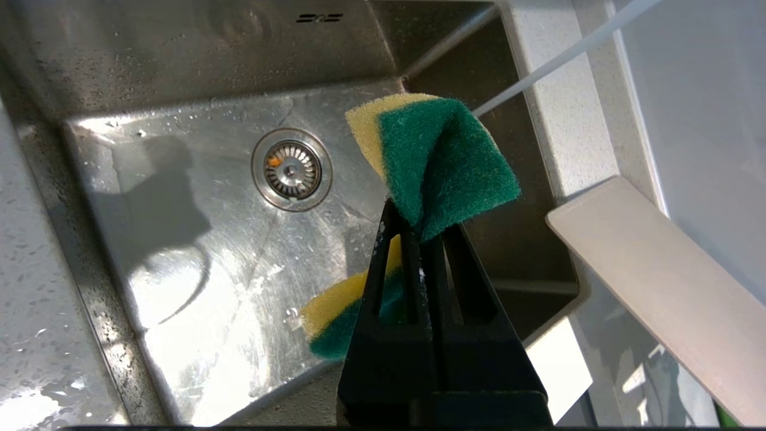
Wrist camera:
1. Is the drain on the right-hand or left-hand side of the green-and-yellow sponge in this picture?
left
2. Is the drain at a larger or smaller distance from the camera than the green-and-yellow sponge? Say farther or closer.
farther
3. Is the drain too wide for a 60 mm grip? True or false?
True.
